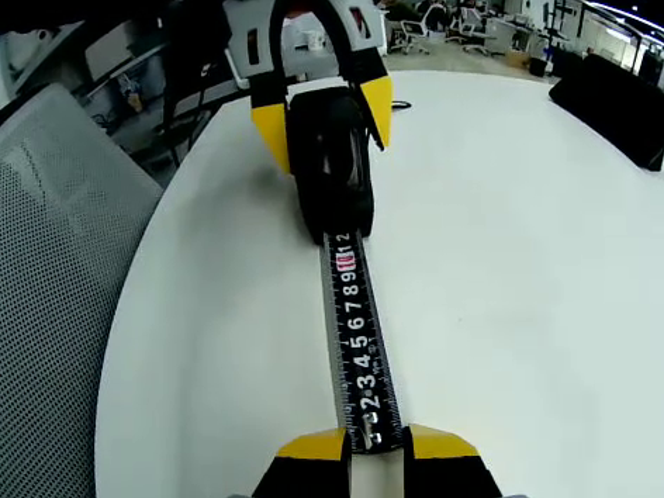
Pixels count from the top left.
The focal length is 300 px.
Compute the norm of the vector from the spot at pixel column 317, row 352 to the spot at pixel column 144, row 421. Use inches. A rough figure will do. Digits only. 5
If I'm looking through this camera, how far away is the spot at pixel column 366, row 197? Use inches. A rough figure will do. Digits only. 7
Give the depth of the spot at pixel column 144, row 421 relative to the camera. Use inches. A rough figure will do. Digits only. 5
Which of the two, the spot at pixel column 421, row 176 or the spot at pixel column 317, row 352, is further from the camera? spot at pixel column 421, row 176
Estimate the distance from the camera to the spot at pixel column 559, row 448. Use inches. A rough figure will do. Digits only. 3
